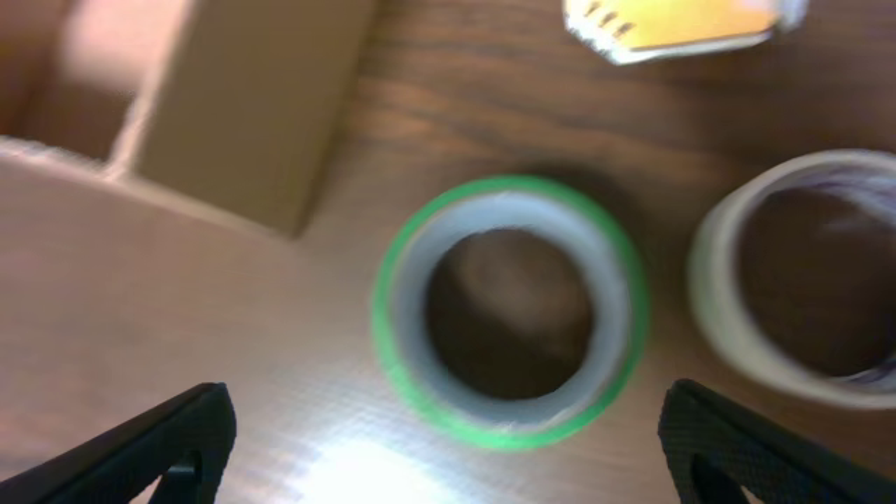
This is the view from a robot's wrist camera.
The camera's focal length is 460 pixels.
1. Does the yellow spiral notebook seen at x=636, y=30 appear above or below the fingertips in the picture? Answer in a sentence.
The yellow spiral notebook seen at x=636, y=30 appears above the fingertips in the picture.
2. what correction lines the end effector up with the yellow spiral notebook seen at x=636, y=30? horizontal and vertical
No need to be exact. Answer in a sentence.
Lining the jaws up with the yellow spiral notebook seen at x=636, y=30 requires a translation of 8 centimeters right and 8 centimeters up.
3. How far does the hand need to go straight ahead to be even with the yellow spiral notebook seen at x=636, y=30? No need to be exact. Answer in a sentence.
The forward offset of the yellow spiral notebook seen at x=636, y=30 from the gripper's fingertips along the approach axis is 14 centimeters.
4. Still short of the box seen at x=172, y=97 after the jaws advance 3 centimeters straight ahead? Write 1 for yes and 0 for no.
1
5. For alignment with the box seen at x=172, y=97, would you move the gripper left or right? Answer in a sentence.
The side of the gripper that the box seen at x=172, y=97 is on is the left.
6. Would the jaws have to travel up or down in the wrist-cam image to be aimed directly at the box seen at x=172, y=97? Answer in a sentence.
To aim directly at the box seen at x=172, y=97, the end effector must shift, in its own camera frame, up.
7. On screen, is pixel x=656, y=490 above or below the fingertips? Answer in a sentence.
In the image, pixel x=656, y=490 is below the fingertips.
